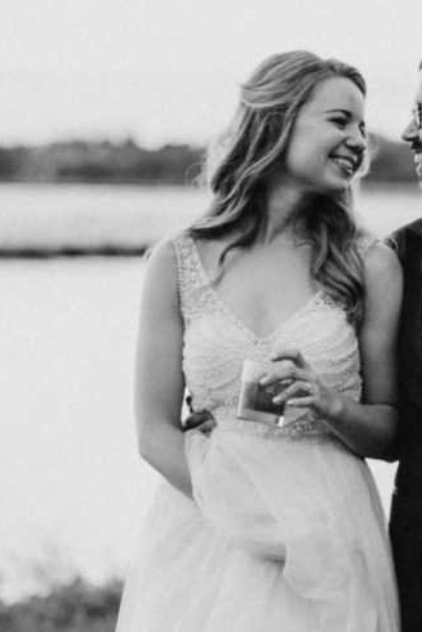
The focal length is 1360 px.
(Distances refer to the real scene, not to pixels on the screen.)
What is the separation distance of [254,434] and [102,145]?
3028 cm

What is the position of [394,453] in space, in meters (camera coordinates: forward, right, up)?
(3.60, 0.49, -0.36)

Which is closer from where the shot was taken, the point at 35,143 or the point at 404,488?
the point at 404,488

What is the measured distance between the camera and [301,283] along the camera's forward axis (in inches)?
144

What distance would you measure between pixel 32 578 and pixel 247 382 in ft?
19.1

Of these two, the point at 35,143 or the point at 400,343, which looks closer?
the point at 400,343

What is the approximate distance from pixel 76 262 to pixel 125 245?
1284mm

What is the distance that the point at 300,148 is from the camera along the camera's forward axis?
11.8 feet

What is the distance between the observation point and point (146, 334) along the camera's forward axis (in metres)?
3.69

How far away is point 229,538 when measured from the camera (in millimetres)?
3459

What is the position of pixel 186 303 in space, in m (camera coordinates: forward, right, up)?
(3.66, -0.06, 0.03)

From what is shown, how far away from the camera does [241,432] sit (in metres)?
3.58

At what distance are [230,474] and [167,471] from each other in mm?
185

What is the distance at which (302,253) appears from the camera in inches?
146

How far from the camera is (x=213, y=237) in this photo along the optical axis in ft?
12.2

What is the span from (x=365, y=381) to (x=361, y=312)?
7.2 inches

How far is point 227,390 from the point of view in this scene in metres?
3.59

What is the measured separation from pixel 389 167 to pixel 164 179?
919 cm

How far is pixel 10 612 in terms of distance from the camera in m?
7.92

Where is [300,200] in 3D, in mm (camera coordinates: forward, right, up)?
(3732, 241, 307)
